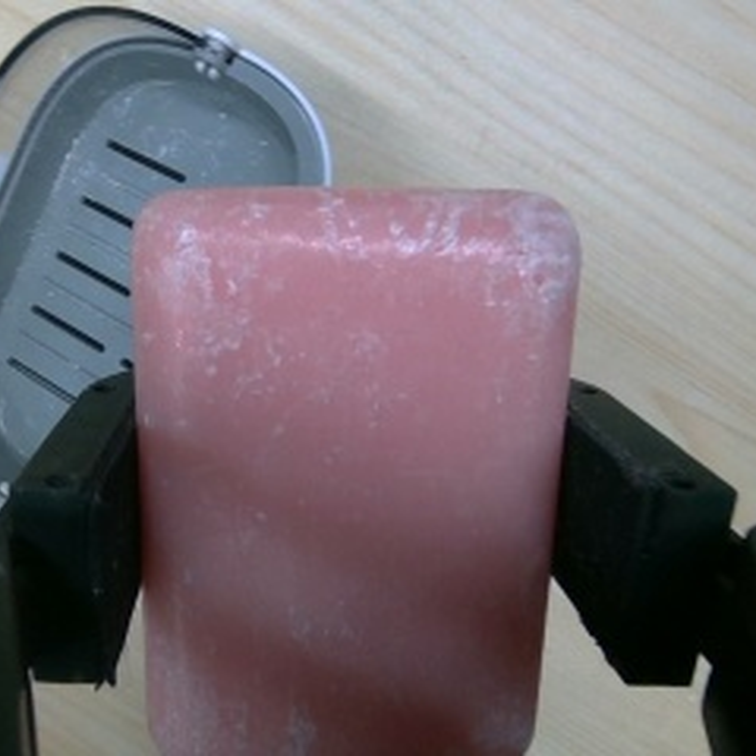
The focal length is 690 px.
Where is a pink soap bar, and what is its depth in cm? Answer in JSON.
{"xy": [357, 313], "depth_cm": 7.5}
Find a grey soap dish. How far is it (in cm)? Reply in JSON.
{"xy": [130, 111], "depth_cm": 17.9}
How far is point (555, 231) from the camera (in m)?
0.072
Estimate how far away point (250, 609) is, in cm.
8.3
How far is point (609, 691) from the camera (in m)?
0.225
